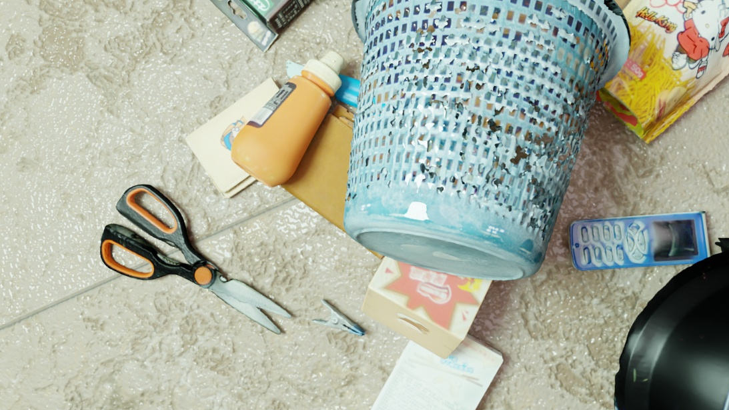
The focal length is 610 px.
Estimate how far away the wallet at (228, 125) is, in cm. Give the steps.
Edges: (191, 150), (279, 88)
Actual size: about 11.4 cm
Size in pixels = sqrt((279 - 191)^2 + (150 - 88)^2) = 108 px
Depth = focal length * actual size / size in pixels = 610 * 11.4 / 108 = 64.4 cm
